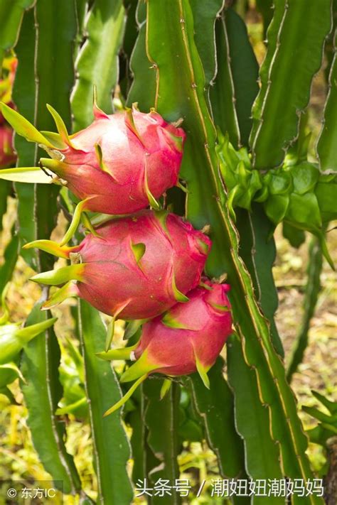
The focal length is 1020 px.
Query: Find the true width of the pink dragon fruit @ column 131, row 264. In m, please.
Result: roughly 0.085 metres
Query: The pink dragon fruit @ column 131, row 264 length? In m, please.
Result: roughly 0.145 metres
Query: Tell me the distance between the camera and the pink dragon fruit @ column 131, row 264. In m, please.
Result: roughly 0.830 metres
